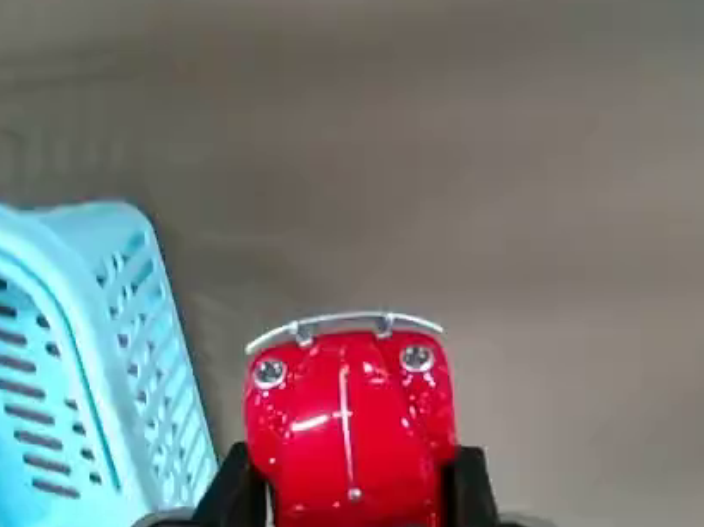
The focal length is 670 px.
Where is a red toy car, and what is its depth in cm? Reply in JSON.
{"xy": [360, 477], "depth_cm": 12.7}
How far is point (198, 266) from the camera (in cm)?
46.1
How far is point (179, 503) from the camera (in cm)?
40.4
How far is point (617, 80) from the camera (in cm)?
42.4
